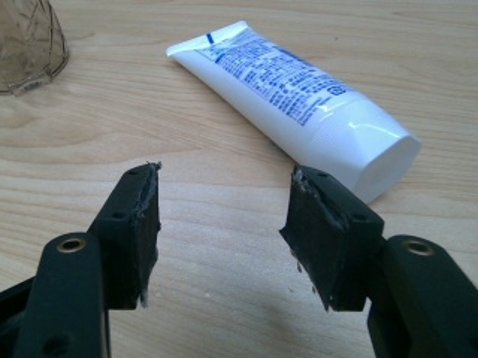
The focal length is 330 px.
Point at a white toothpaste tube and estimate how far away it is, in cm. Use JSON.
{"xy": [339, 136], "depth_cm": 12.6}
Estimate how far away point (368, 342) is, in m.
0.116
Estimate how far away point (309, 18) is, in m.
0.239
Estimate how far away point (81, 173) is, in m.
0.176
